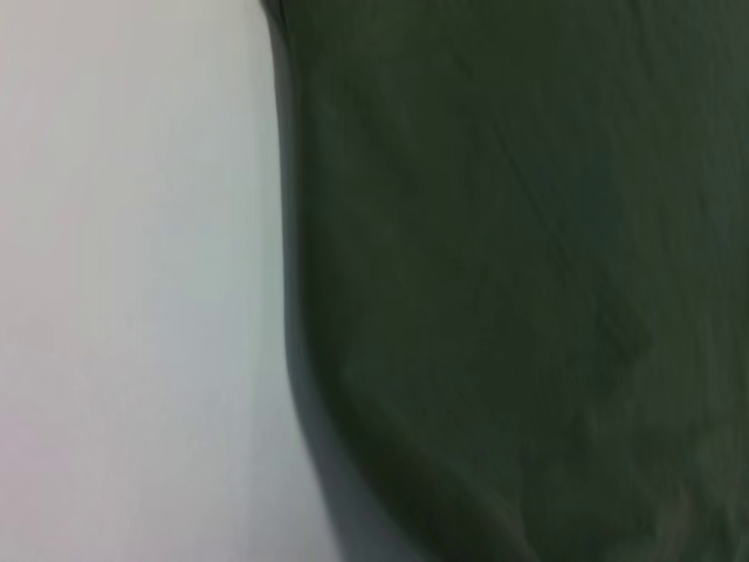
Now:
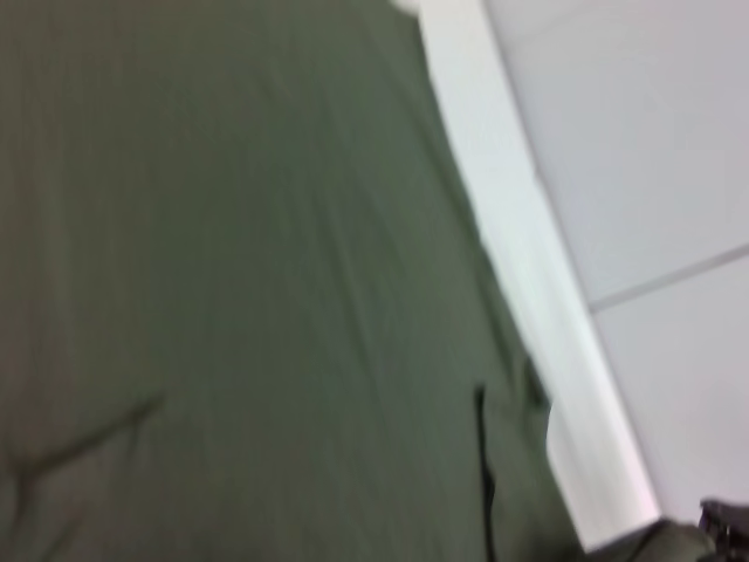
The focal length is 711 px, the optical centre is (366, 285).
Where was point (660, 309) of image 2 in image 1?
out of view
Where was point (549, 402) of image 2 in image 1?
out of view
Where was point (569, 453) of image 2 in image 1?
out of view
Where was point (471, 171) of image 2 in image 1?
out of view
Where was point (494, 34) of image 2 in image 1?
out of view
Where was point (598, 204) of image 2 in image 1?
out of view
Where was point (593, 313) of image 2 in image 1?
out of view
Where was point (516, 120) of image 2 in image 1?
out of view
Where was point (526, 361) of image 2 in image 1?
out of view
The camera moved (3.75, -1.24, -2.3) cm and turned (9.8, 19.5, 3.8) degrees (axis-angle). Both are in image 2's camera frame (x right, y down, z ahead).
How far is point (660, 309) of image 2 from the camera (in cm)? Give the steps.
Match in image 1: out of view, so can't triangulate
Depth ≈ 89.6 cm
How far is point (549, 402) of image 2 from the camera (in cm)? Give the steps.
Match in image 1: out of view, so can't triangulate
Depth ≈ 68.1 cm
